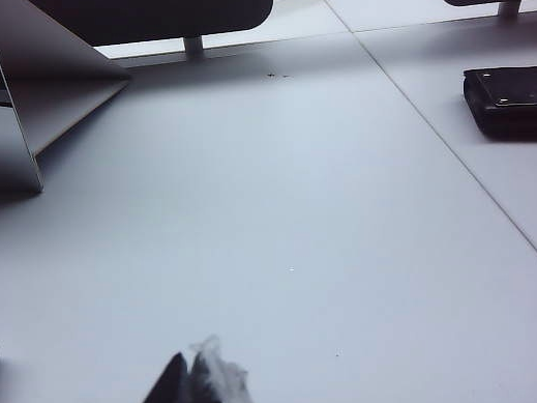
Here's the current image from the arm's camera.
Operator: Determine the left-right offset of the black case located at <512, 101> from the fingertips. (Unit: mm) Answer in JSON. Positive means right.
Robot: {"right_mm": 227}
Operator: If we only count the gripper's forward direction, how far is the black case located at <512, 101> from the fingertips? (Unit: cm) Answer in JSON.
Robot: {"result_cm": 30}
